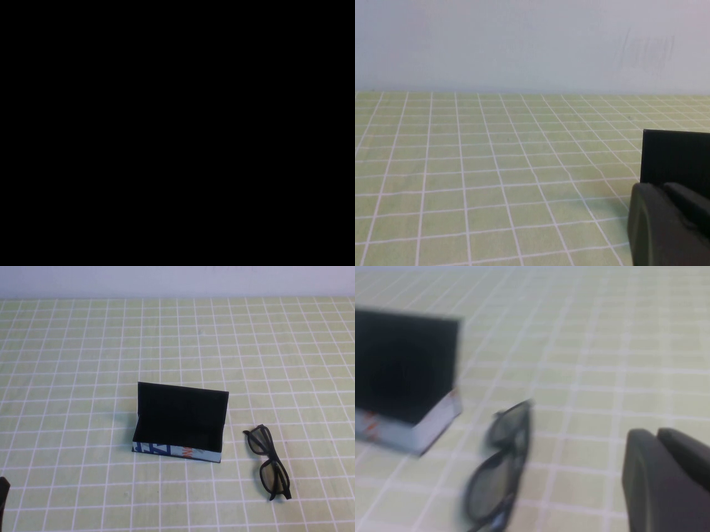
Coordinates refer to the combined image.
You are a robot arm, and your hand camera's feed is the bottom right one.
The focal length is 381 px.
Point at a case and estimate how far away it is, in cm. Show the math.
Position in the image: (392, 375)
Opposite edges: (380, 445), (394, 313)
Size in the image = sqrt((394 - 380)^2 + (445 - 313)^2) = 133 px
Physical size: about 14.1 cm
Distance = focal length * physical size / size in the image = 381 * 14.1 / 133 = 40.4 cm
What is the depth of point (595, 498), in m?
0.328
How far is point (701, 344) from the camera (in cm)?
50.5
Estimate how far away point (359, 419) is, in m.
0.398
